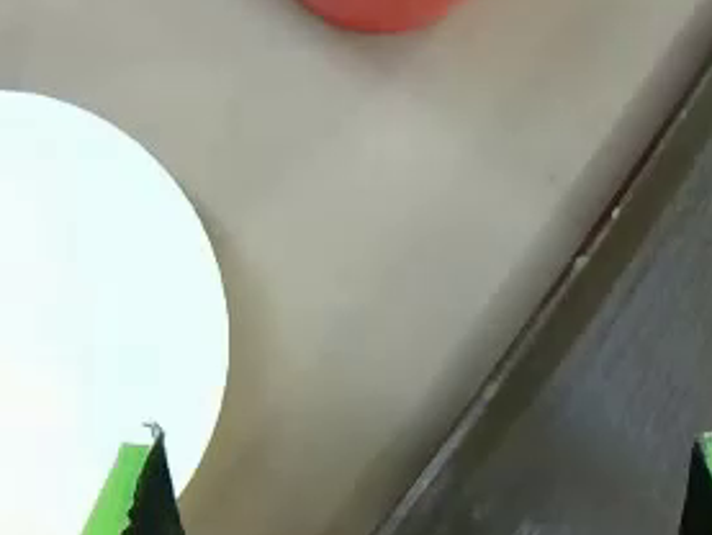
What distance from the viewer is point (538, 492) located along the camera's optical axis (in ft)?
0.81

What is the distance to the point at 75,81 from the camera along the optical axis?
252 millimetres

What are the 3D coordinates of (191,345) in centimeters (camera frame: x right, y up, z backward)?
(-3.9, -1.9, -21.7)

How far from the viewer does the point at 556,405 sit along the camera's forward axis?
24.9 cm

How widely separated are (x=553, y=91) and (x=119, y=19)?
0.415ft

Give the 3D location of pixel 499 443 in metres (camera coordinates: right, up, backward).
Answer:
(0.038, -0.048, -0.247)

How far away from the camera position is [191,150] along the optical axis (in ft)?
0.83

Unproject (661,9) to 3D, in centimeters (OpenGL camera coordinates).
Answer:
(9.3, 7.8, -26.5)

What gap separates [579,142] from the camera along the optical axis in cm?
26.0

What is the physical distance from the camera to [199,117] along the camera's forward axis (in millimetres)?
253

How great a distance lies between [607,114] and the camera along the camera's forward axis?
0.26 m

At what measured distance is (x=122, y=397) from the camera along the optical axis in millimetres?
220

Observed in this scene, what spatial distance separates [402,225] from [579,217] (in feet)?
0.17

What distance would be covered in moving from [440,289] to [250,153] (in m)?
0.06

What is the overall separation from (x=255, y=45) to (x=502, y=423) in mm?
124

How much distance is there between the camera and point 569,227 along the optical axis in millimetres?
257

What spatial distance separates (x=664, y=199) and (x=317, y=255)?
0.10 meters
